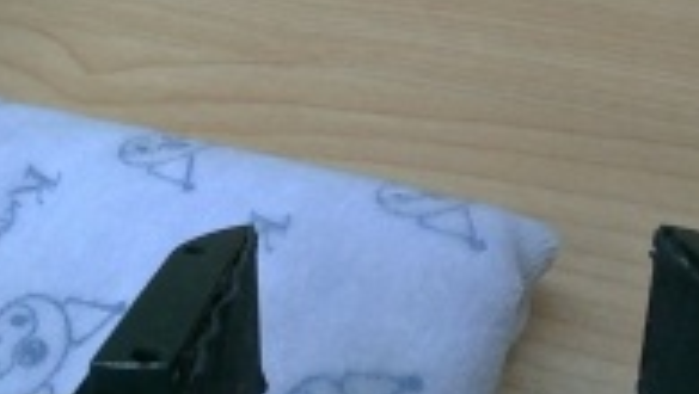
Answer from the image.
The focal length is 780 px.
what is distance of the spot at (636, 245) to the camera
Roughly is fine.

Maybe 15 cm.

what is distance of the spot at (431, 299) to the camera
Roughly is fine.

Maybe 12 cm.

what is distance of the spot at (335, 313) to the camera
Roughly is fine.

Maybe 13 cm.

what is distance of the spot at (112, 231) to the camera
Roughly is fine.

Maybe 15 cm.

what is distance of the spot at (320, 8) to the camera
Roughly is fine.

Maybe 22 cm.

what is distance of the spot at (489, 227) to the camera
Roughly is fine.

Maybe 13 cm.

